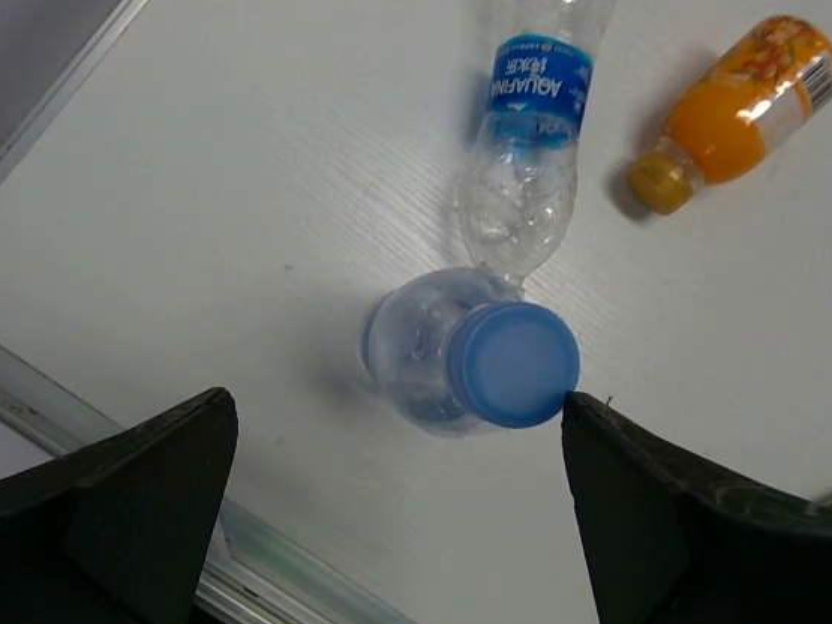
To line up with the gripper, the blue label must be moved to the left in this image.
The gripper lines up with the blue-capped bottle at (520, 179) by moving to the right.
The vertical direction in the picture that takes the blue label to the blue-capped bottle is down.
